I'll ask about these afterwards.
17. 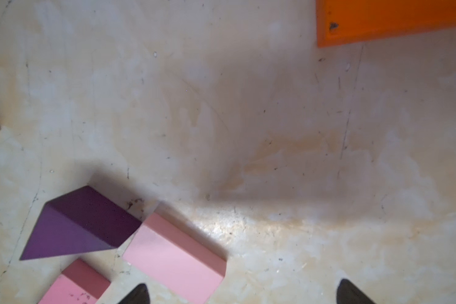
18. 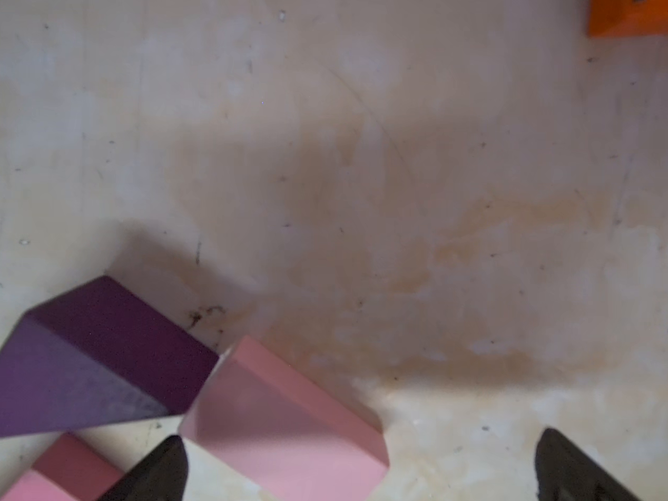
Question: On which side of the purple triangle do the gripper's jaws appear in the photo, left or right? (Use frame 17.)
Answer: Right

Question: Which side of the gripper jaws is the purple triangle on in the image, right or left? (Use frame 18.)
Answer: Left

